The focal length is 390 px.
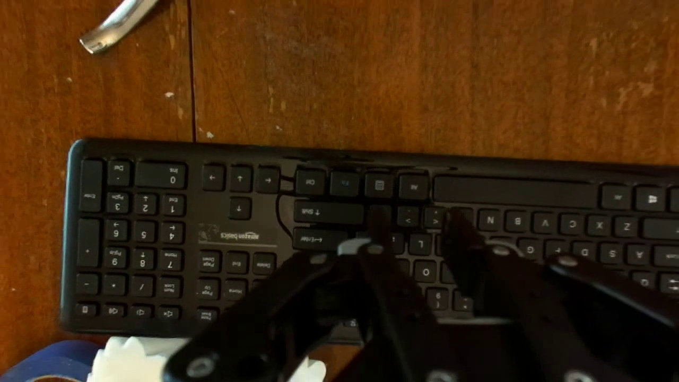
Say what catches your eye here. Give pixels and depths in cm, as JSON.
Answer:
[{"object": "keyboard", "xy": [334, 211], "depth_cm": 26.8}, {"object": "Enter key", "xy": [320, 239], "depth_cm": 26.9}]

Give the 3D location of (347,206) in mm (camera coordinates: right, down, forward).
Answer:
(3, 10, 268)

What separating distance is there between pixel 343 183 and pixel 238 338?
7.32 inches

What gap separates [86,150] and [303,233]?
162mm

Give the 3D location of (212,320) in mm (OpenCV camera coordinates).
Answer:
(-90, 89, 272)

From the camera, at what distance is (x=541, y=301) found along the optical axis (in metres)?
0.095

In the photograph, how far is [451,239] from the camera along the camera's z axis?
158mm

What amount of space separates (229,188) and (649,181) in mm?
292

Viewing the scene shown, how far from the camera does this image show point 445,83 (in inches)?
10.95

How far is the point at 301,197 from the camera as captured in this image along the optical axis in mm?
271

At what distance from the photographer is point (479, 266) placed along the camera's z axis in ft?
0.420

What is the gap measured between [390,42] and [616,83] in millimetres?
164

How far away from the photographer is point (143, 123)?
0.282 m

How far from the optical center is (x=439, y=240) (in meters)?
0.268

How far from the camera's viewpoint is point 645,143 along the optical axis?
0.924 feet
